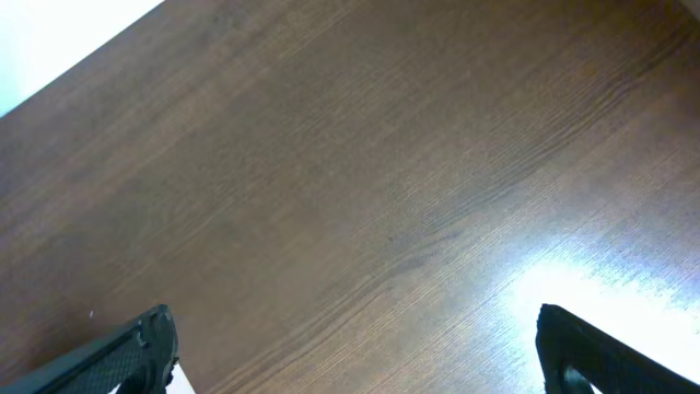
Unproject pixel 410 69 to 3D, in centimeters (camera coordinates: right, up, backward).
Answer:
(7.3, 14.4, -40.5)

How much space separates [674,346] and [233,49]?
0.580m

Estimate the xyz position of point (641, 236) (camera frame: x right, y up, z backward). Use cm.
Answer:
(32.1, -4.5, -38.3)

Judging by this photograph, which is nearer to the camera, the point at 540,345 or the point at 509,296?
the point at 540,345

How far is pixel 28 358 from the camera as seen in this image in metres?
0.375

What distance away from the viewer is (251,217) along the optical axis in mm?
389

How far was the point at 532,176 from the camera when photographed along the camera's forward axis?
1.281 feet

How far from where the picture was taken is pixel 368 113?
40.0 centimetres

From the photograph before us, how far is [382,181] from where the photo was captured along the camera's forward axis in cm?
39.1

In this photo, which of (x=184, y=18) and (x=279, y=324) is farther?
(x=184, y=18)

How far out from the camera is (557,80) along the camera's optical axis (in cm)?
40.2

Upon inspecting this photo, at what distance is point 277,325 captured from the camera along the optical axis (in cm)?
37.6

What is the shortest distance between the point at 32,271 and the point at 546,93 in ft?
1.984

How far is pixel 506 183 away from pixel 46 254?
51.3 centimetres

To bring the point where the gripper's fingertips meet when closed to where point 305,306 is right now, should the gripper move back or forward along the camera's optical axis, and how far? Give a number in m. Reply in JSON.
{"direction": "forward", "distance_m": 0.283}

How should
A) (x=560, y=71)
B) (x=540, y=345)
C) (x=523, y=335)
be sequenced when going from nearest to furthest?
(x=540, y=345), (x=523, y=335), (x=560, y=71)

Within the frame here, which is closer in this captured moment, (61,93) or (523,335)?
(523,335)

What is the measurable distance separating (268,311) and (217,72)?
27.4 centimetres

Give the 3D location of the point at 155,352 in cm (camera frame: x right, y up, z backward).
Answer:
(-4.6, -3.8, -8.5)

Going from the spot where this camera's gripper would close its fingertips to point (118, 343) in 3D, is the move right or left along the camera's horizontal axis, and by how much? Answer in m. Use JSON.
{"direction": "left", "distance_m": 0.047}

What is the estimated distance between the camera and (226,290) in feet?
1.249

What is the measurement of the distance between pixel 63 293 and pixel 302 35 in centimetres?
38.9

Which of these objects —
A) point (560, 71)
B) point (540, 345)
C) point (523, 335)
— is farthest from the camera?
point (560, 71)

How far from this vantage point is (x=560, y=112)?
15.67 inches

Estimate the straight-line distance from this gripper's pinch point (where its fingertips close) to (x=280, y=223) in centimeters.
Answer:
30.2

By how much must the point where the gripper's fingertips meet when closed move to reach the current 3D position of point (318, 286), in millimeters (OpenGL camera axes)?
(-30, -62, -286)

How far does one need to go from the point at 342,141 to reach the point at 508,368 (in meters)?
0.299
